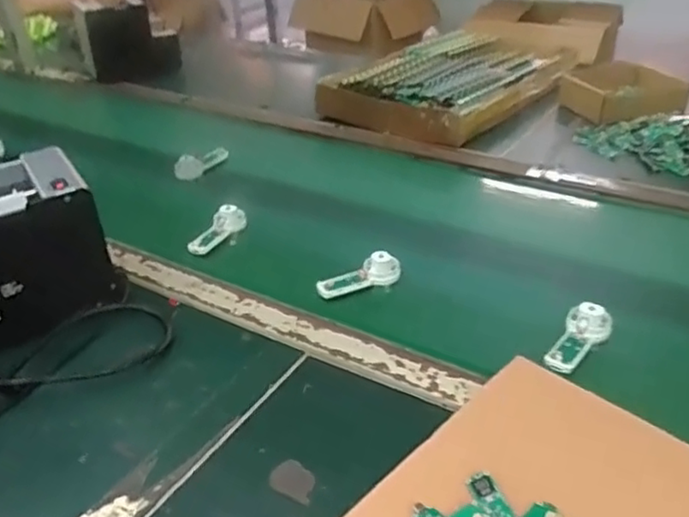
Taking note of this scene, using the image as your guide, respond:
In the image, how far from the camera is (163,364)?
617mm

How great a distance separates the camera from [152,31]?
4.372 ft

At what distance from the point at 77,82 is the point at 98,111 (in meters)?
0.094

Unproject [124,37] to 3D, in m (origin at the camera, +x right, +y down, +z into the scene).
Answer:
(-0.444, -0.447, 1.323)

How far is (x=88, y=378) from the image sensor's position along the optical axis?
0.603 meters

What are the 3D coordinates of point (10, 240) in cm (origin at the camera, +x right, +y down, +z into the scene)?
(-31.1, -1.7, 61.0)

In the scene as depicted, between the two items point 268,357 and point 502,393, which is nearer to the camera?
point 502,393

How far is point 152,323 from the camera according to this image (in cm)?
66.6

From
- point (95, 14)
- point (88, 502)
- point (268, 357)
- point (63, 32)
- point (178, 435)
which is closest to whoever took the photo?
point (88, 502)

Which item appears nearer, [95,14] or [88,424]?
[88,424]

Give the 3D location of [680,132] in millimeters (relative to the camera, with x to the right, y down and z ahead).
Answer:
(479, -180, 936)

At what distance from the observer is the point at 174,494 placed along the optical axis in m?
0.503

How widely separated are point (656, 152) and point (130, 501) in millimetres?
824

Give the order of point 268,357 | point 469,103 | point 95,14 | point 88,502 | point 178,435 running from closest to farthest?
point 88,502 → point 178,435 → point 268,357 → point 469,103 → point 95,14

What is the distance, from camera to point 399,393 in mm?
579

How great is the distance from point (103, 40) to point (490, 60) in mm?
768

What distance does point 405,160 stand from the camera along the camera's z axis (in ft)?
3.297

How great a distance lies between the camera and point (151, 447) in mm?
539

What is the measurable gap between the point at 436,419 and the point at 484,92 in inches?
26.35

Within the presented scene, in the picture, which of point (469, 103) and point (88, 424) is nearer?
point (88, 424)

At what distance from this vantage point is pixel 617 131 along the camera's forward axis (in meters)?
1.007

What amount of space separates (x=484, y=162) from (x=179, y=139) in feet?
1.888

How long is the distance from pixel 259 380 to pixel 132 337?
0.479 ft
